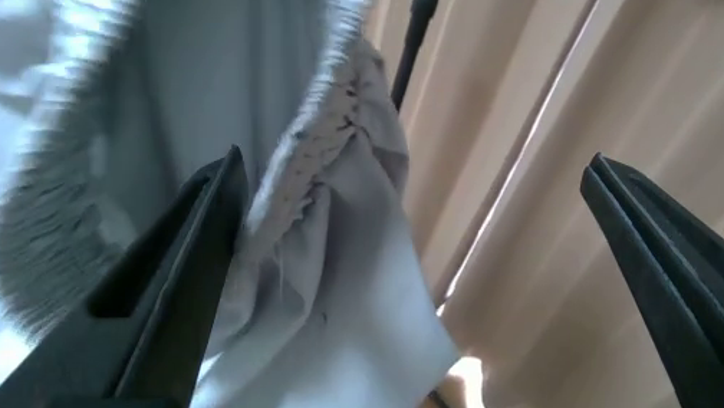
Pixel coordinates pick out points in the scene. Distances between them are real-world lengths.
- Q: distance between point (x=520, y=76) and point (x=450, y=306)? Reply in plain English.
- approx 61.7 cm
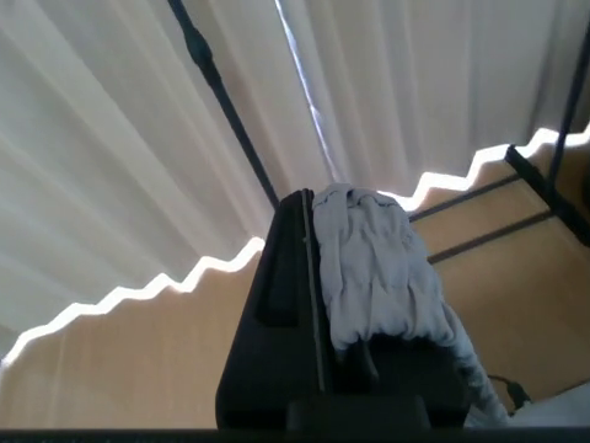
- Q: distance between point (x=202, y=308) and point (x=47, y=297)? Reply in plain English.
- approx 53.9 cm
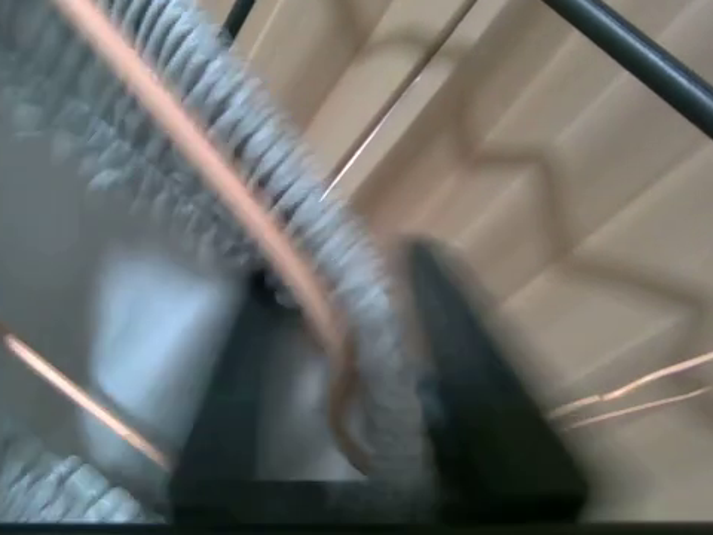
- Q: distance between point (x=329, y=146) and point (x=707, y=378)? Reply in plain English.
- approx 52.8 cm
